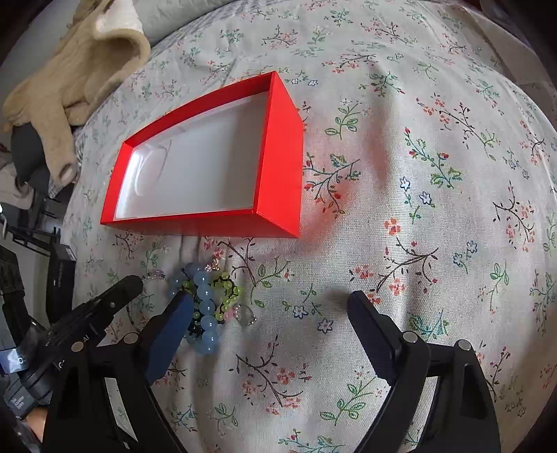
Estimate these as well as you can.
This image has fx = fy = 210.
Is pixel 321,302 less than 0.2 m away from where the picture was taken? Answer yes or no.
=> yes
Is pixel 165,230 less than 0.3 m away from where the picture was taken? Answer yes or no.
=> yes
Is pixel 289,85 less than 0.08 m away from where the picture was taken? Answer yes or no.
=> no
Is pixel 263,140 less than 0.2 m away from where the picture was taken? Answer yes or no.
=> yes
Is pixel 339,114 less than 0.09 m away from where the picture was taken? Answer yes or no.
=> no
